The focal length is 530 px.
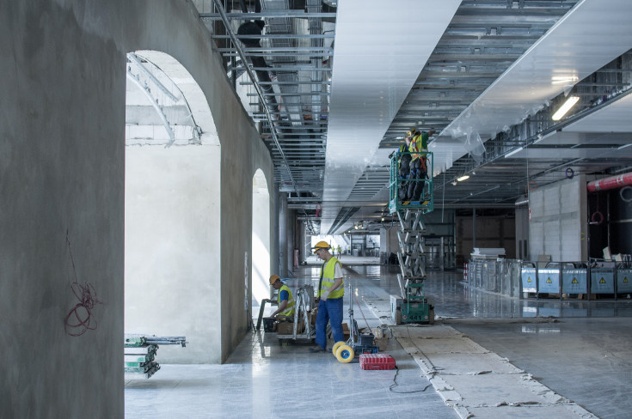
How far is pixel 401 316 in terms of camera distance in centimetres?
1211

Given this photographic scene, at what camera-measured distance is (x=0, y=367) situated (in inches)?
99.7

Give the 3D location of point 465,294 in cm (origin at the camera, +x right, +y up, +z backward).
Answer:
(567, -321, -2005)

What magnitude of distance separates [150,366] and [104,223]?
3539mm

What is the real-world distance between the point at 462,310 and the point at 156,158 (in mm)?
10203

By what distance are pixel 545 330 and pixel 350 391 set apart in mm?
6505

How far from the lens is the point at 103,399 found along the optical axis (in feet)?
12.7

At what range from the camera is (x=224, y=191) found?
8.65 metres

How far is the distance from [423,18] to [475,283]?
57.5ft

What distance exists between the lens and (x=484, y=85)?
9.55 meters

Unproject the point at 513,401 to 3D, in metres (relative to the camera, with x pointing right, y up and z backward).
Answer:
(2.34, -2.27, -6.25)

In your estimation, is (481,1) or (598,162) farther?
(598,162)

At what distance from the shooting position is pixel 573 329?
11664 millimetres

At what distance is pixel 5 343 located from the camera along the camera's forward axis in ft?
8.49

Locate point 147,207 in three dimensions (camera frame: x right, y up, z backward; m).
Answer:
(-2.67, 0.03, -8.38)

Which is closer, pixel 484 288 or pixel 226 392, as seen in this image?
pixel 226 392

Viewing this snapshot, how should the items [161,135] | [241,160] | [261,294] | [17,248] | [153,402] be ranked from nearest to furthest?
1. [17,248]
2. [153,402]
3. [161,135]
4. [241,160]
5. [261,294]

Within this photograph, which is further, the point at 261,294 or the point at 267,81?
the point at 261,294

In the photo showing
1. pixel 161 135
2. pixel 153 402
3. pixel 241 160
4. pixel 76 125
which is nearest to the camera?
pixel 76 125

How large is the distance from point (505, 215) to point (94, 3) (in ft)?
130

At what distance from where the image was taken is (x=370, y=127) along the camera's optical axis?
1165cm

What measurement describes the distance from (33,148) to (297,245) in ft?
131

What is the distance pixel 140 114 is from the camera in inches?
326
